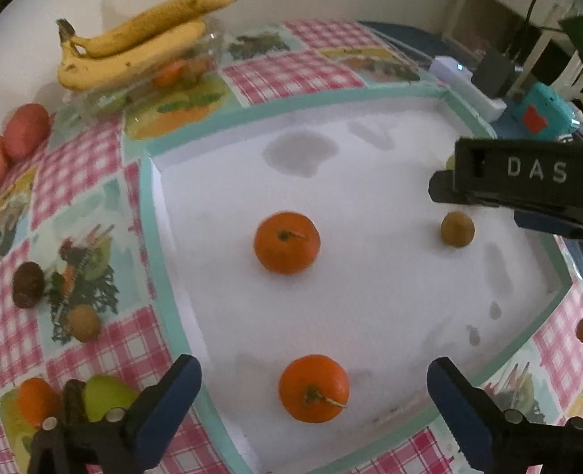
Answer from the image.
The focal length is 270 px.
### Any idea how far the spot at (275, 127) is from the spot at (272, 473)? Measure in centimetres. Digits only.
24.5

### Could you work out the distance between the spot at (158, 87) and the spot at (248, 47)? Measure in centimetres. Digits only.
13.7

### Estimate how far from the lens the spot at (450, 159) is. Measure in centimetres. Digits only.
18.7

### Now find how far the spot at (466, 227) is from the spot at (450, 159). Measure in centimetres. Digits only.
6.2

